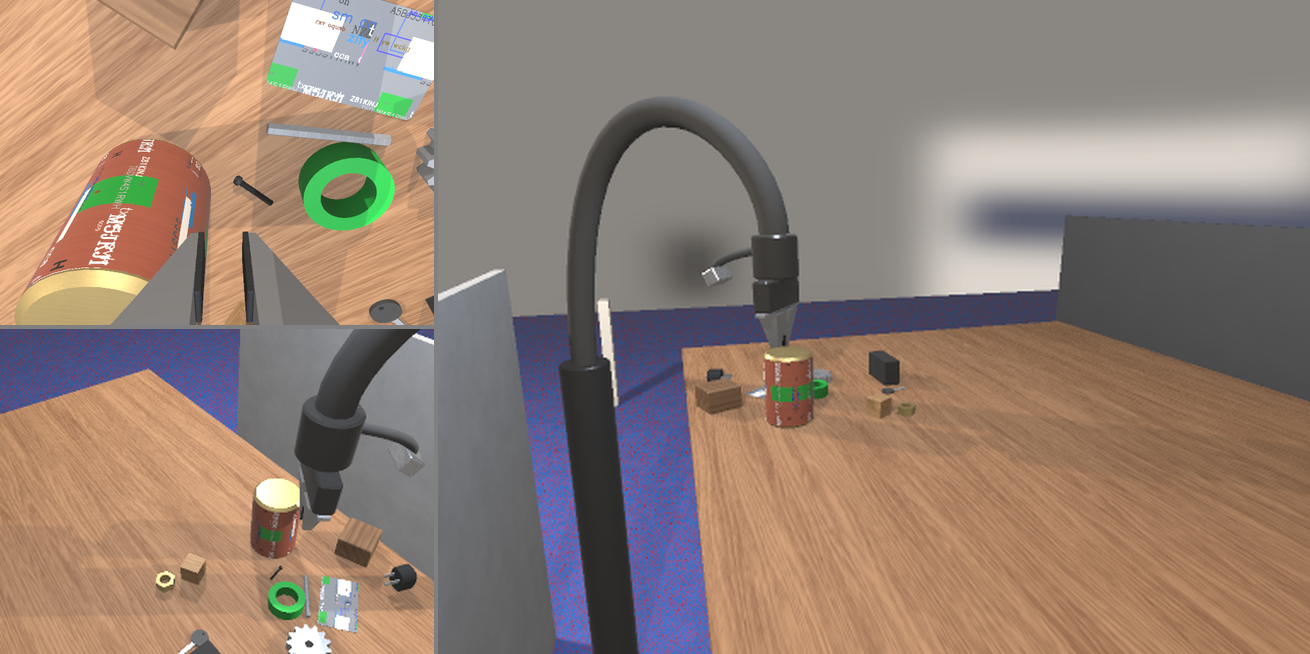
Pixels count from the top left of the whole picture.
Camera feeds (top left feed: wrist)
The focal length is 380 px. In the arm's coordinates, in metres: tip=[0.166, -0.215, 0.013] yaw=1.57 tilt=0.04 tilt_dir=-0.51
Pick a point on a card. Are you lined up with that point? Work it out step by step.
Card: pixel (357, 54)
Going straight down, the gripper lands at: (225, 138)
Error right in the image ≈ 0.068 m
Error up in the image ≈ 0.049 m
Image right, in the arm's axes = (cos(yaw), sin(yaw)) = (cos(1.57), sin(1.57)) = (0.001, 1.000)
Image up, in the arm's axes = (-sin(yaw), cos(yaw)) = (-1.000, 0.001)
Move = error right · image right + error up · image up = 0.068 · (0.001, 1.000) + 0.049 · (-1.000, 0.001) = (-0.049, 0.068) m
New position = tip + move = (0.166, -0.215) + (-0.049, 0.068) = (0.117, -0.147) m
Distance to move = √((-0.049)² + 0.068²) = 0.084 m
Lined up (within 0.02 m)? 0.084 ≥ 0.02, so no
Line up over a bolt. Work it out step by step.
Bolt: pixel (251, 190)
Going straight down, the gripper lands at: (225, 138)
Error right in the image ≈ 0.016 m
Error up in the image ≈ -0.034 m
Image right, in the arm's axes = (cos(yaw), sin(yaw)) = (cos(1.57), sin(1.57)) = (0.001, 1.000)
Image up, in the arm's axes = (-sin(yaw), cos(yaw)) = (-1.000, 0.001)
Move = error right · image right + error up · image up = 0.016 · (0.001, 1.000) + (-0.034) · (-1.000, 0.001) = (0.034, 0.016) m
New position = tip + move = (0.166, -0.215) + (0.034, 0.016) = (0.200, -0.199) m
Distance to move = √(0.034² + 0.016²) = 0.038 m
Already lined up (within 0.02 m)? 0.038 ≥ 0.02, so no
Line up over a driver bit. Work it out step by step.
Driver bit: pixel (328, 134)
Going straight down, the gripper lands at: (225, 138)
Error right in the image ≈ 0.058 m
Error up in the image ≈ 0.006 m
Image right, in the arm's axes = (cos(yaw), sin(yaw)) = (cos(1.57), sin(1.57)) = (0.001, 1.000)
Image up, in the arm's axes = (-sin(yaw), cos(yaw)) = (-1.000, 0.001)
Move = error right · image right + error up · image up = 0.058 · (0.001, 1.000) + 0.006 · (-1.000, 0.001) = (-0.006, 0.058) m
New position = tip + move = (0.166, -0.215) + (-0.006, 0.058) = (0.160, -0.157) m
Distance to move = √((-0.006)² + 0.058²) = 0.058 m
Already lined up (within 0.02 m)? 0.058 ≥ 0.02, so no
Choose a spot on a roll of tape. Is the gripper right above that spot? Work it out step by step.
Roll of tape: pixel (355, 204)
Going straight down, the gripper lands at: (225, 138)
Error right in the image ≈ 0.080 m
Error up in the image ≈ -0.041 m
Image right, in the arm's axes = (cos(yaw), sin(yaw)) = (cos(1.57), sin(1.57)) = (0.001, 1.000)
Image up, in the arm's axes = (-sin(yaw), cos(yaw)) = (-1.000, 0.001)
Move = error right · image right + error up · image up = 0.080 · (0.001, 1.000) + (-0.041) · (-1.000, 0.001) = (0.041, 0.080) m
New position = tip + move = (0.166, -0.215) + (0.041, 0.080) = (0.207, -0.135) m
Distance to move = √(0.041² + 0.080²) = 0.090 m
Lined up (within 0.02 m)? 0.090 ≥ 0.02, so no
